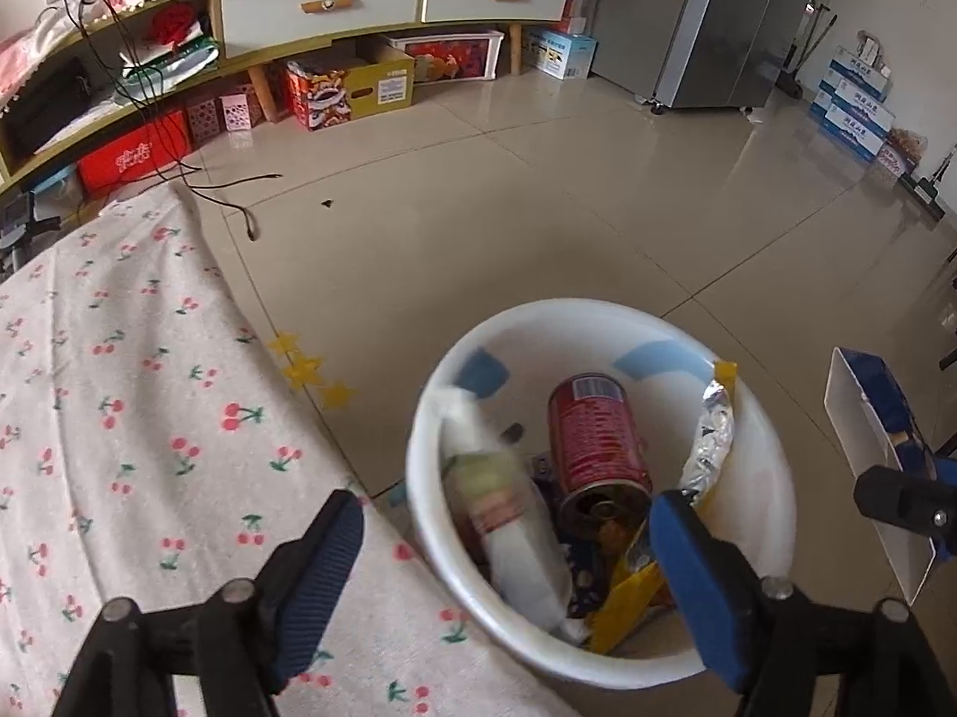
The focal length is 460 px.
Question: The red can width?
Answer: My estimate is 0.045 m.

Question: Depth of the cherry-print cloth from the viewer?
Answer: 0.137 m, roughly.

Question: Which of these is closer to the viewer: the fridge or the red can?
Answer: The red can is the nearer one.

